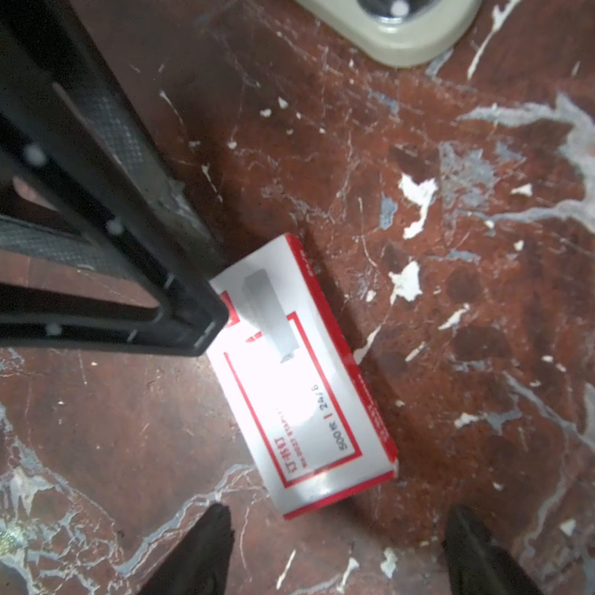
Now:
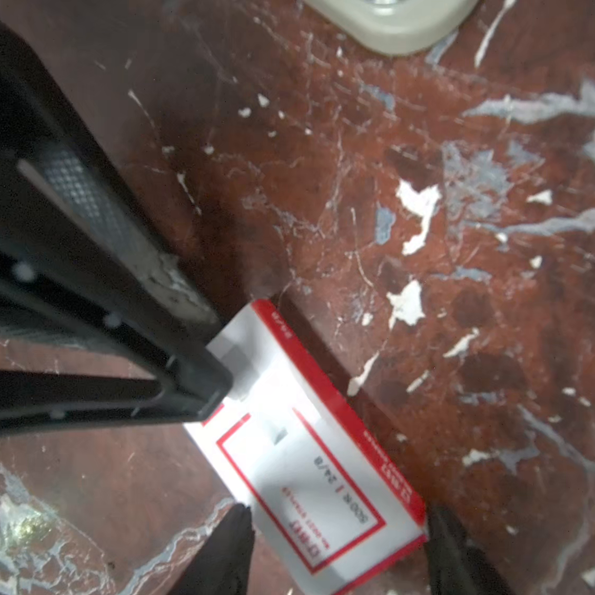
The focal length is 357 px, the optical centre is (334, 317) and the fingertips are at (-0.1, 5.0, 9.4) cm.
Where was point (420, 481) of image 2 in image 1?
[416, 444]
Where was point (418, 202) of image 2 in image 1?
[417, 193]
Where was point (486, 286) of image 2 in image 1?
[476, 266]
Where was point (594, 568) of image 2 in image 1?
[570, 519]
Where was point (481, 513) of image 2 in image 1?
[470, 471]
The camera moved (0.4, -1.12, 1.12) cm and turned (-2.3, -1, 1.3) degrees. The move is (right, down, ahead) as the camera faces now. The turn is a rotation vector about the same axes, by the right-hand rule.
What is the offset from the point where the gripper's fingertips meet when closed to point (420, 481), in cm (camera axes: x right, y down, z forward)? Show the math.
Same point in image 1: (416, 444)
Lens distortion: small
Without the rotation = (416, 444) rotated by (2.3, 1, -1.3) degrees = (424, 427)
Parallax in y = 427 - 481 = -54 px
Pixels from centre = 427 - 317 = 110 px
Depth = (focal length · move down - pixels from centre · move ahead) / parallax = (357 · (-1.12) - 110 · 1.12) / (-54) = (-399.84 - 123.2) / (-54) = -523.04 / (-54) = 9.7 cm
Right of the camera ≈ 2.3 cm
Down from the camera ≈ 4.2 cm
Offset = (right, down, depth) - fingertips = (2.3, 4.2, 9.7) - (-0.1, 5.0, 9.4) = (2.4, -0.8, 0.3) cm
Between the fingers? maybe
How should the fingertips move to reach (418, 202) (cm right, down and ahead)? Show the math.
Same point in image 1: (417, 193)
Lens distortion: small
Without the rotation = (417, 193) rotated by (2.3, 1, -1.3) degrees = (422, 174)
Parallax in y = 174 - 202 = -28 px
Pixels from centre = 174 - 317 = -143 px
Depth = (focal length · move down - pixels from centre · move ahead) / parallax = (357 · (-1.12) - (-143) · 1.12) / (-28) = (-399.84 - (-160.16)) / (-28) = -239.68 / (-28) = 8.6 cm
Right of the camera ≈ 2.0 cm
Down from the camera ≈ -2.6 cm
Offset = (right, down, depth) - fingertips = (2.0, -2.6, 8.6) - (-0.1, 5.0, 9.4) = (2.1, -7.6, -0.8) cm
Between the fingers? no
